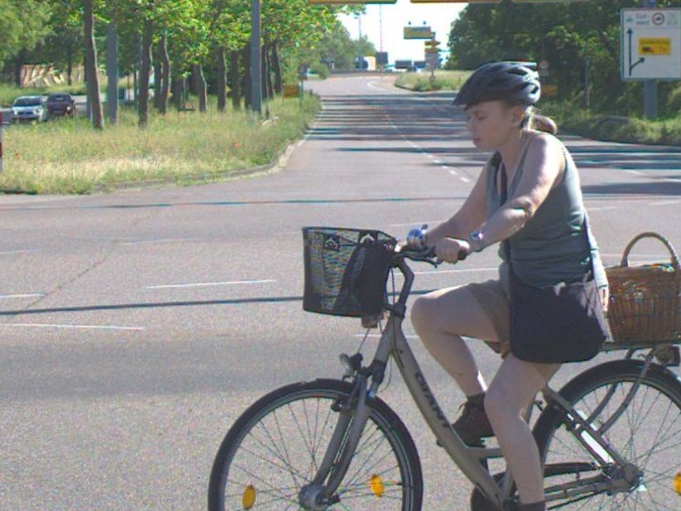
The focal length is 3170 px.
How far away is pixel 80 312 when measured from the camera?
22276 mm

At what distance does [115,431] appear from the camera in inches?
579

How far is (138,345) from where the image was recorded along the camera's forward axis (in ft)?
64.2

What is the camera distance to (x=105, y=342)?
19.7 m
